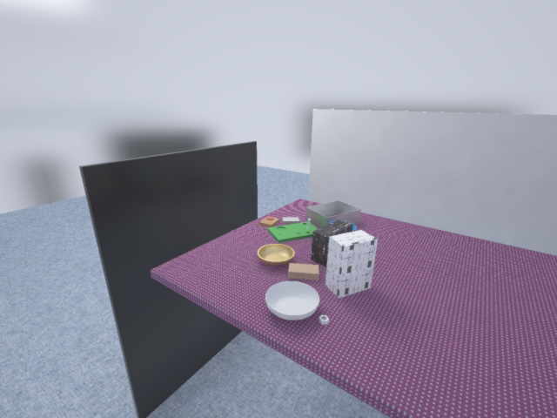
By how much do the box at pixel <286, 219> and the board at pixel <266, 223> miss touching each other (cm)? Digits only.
1.3
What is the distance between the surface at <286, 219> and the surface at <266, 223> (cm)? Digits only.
9.5
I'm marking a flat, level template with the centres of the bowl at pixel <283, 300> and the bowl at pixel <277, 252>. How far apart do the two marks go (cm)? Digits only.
23.2
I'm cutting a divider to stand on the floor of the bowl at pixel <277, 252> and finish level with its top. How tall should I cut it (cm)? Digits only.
2.7
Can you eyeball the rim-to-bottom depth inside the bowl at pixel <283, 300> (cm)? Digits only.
3.0
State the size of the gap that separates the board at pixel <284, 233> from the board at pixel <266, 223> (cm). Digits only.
1.9
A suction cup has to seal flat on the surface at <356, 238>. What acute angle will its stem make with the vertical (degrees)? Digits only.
0
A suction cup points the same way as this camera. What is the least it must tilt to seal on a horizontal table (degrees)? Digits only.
70
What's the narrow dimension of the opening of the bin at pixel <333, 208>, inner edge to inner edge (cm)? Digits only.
13.4
